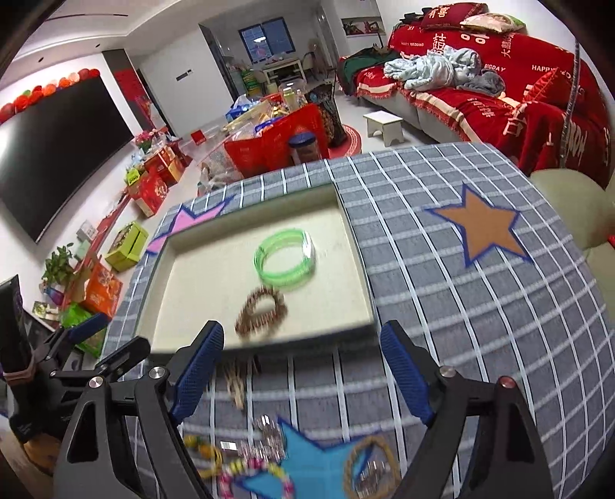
**distance from camera to the surface at column 174, row 88?**
The camera is 122.4 in from the surface at column 174, row 88.

**What distance separates the surface at column 338, row 379 from the camera?**
Its depth is about 7.4 in.

**Depth check: which is nearer the camera, the surface at column 494, row 202 or the surface at column 429, row 302?**
The surface at column 429, row 302 is closer.

**When you look at this picture and think about how far things are from the camera, which would you say is nearer, the surface at column 293, row 445 or the surface at column 430, row 318?**
That's the surface at column 293, row 445.

**380 in: is the surface at column 257, row 73 farther than that from the camera?**
no

**Q: distance between the surface at column 429, row 302 and the surface at column 293, row 445?**
I'd say 7.2 in.

